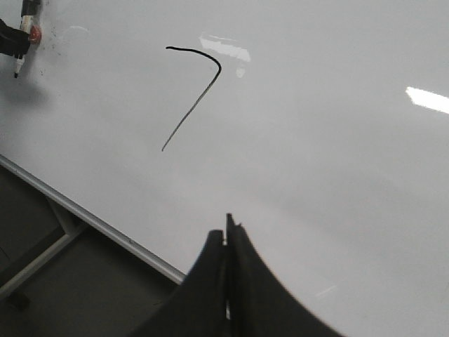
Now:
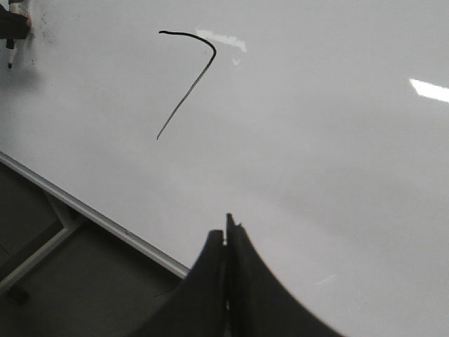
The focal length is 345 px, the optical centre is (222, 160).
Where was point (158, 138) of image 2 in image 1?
[163, 150]
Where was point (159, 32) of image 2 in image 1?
[166, 48]
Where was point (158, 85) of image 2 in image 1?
[164, 97]
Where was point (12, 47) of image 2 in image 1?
[20, 57]
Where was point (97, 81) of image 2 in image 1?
[104, 93]
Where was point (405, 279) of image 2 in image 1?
[403, 290]
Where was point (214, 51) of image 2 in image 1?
[219, 68]
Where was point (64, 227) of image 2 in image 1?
[66, 233]
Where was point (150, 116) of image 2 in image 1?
[156, 127]
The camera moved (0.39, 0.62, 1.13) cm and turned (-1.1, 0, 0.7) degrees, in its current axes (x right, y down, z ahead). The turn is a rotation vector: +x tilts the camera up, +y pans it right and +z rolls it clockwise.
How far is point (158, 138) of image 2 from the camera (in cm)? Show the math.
Same point in image 1: (163, 150)
Lens distortion: small
Corrected for the turn = (163, 150) rotated by (1.1, 0, -0.7) degrees = (163, 144)
Shift in y = 144 - 138 = 6 px, too small to triangulate
Estimated depth ≈ 45.3 cm
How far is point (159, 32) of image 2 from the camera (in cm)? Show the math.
Same point in image 1: (166, 48)
Lens distortion: small
Corrected for the turn = (166, 48) rotated by (1.1, 0, -0.7) degrees = (164, 41)
Shift in y = 41 - 32 = 9 px, too small to triangulate
Estimated depth ≈ 43.0 cm
